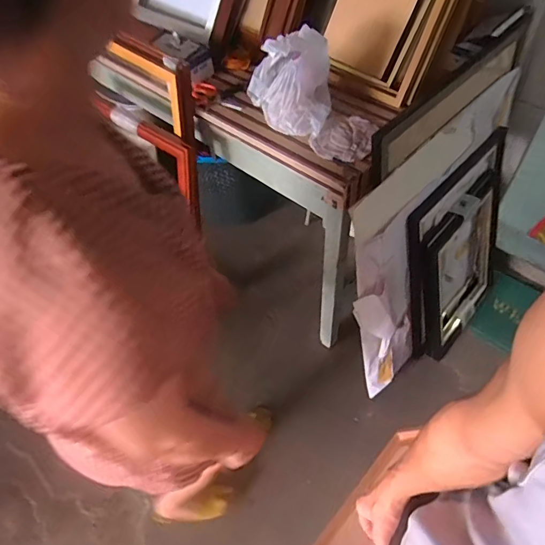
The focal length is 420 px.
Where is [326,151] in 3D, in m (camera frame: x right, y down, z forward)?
(0.128, -0.287, 1.006)

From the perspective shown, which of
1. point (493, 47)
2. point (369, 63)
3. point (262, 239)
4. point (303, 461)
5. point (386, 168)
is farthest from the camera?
point (262, 239)

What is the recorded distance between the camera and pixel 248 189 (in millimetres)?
1737

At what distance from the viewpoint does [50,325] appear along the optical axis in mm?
288

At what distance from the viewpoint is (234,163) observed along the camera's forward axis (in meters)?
1.238

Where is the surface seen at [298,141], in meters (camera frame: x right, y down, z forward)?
(0.064, -0.323, 1.039)

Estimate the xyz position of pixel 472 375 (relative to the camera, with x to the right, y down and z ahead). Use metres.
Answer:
(0.664, 0.342, 1.401)

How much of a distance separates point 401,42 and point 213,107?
0.732 m

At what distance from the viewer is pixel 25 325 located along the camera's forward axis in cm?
28.7

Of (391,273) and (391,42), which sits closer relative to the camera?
(391,273)

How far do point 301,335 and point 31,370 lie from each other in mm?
1337

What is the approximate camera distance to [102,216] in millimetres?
354

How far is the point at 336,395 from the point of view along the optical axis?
1.475 meters

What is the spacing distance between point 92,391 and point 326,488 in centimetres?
120.5

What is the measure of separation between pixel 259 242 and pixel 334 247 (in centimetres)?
76.9

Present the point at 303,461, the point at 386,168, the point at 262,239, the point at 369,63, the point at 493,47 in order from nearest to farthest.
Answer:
the point at 386,168, the point at 493,47, the point at 303,461, the point at 369,63, the point at 262,239

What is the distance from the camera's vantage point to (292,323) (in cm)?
161.9

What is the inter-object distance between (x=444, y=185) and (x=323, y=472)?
0.941 metres

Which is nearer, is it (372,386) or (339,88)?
(339,88)

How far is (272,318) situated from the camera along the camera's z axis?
1629 mm

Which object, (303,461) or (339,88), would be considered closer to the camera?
(339,88)

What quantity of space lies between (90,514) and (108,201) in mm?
1295

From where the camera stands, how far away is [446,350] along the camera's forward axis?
1.488 meters
